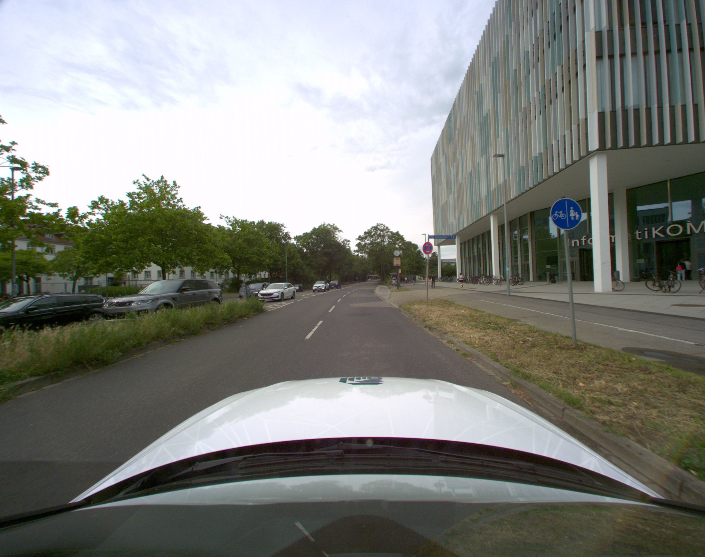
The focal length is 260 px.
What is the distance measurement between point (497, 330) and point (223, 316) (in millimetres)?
8804

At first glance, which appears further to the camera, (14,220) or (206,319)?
(14,220)

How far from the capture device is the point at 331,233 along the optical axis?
217ft

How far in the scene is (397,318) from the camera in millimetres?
10434

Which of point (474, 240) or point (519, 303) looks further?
point (474, 240)

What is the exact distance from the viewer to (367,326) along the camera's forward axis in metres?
8.93

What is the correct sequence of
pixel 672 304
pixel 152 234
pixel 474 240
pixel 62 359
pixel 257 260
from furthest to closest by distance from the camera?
1. pixel 474 240
2. pixel 257 260
3. pixel 152 234
4. pixel 672 304
5. pixel 62 359

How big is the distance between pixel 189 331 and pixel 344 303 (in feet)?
37.7

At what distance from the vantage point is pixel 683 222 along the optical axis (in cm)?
2003

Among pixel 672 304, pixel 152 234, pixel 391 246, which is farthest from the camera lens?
pixel 391 246

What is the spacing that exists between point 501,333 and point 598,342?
5.77 ft

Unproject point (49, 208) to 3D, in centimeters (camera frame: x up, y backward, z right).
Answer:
(454, -1775, -2069)

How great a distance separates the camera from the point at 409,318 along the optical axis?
34.3ft

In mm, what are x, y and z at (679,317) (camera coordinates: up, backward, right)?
(-1088, -7191, 8774)

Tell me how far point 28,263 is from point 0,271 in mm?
2446

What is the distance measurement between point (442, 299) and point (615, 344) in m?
12.0

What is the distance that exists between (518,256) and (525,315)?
28.1 metres

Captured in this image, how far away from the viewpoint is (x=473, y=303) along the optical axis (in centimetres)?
1428

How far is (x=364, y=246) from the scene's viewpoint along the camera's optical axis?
71.1 m

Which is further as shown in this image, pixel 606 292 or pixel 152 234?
pixel 152 234

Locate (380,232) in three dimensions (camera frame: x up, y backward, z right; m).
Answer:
(12.10, -73.46, 6.53)

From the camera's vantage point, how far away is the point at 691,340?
16.5ft

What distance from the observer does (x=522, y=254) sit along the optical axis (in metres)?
31.9
